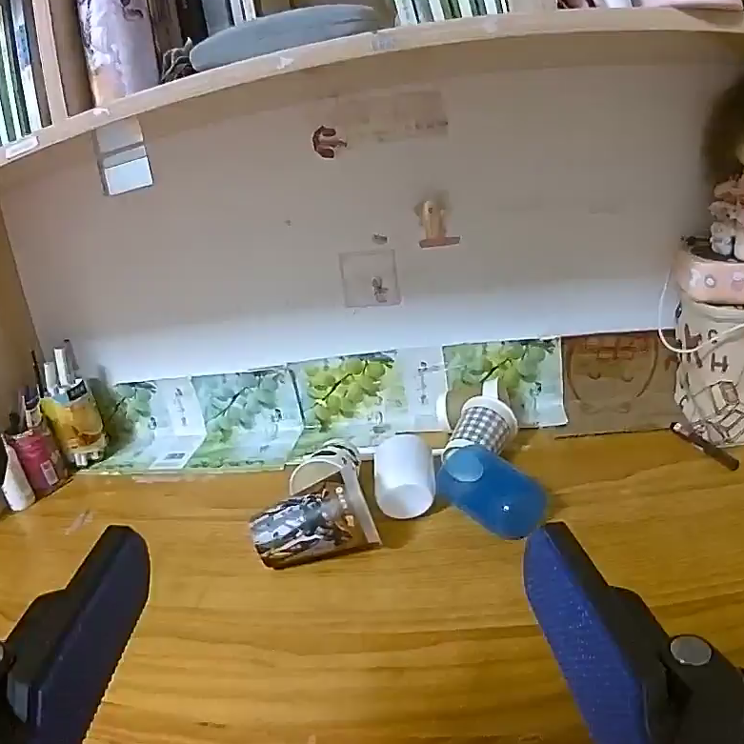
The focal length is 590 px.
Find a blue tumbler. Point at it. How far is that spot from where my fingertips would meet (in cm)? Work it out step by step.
Where the fingertips would meet: pixel (343, 537), depth ≈ 12.9 cm
Blue tumbler: pixel (491, 491), depth ≈ 53.9 cm
Forward = object depth - fingertip depth = 53.9 - 12.9 = 41.0 cm
Right of the fingertips ≈ 14.4 cm
Down from the fingertips ≈ 7.3 cm
Distance = √(forward² + right² + down²) = √(41.0² + 14.4² + 7.3²) = 44.1 cm
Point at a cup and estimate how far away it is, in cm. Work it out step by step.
Location: (401, 465)
Opposite edges: (374, 476), (433, 476)
Size in pixels = 433 - 374 = 59 px
True size ≈ 6.0 cm
Distance = focal length × true size / size in pixels = 590 × 6.0 / 59 = 60.0 cm
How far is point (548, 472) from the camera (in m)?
0.62
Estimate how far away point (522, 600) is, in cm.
45.7
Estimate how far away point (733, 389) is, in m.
0.55
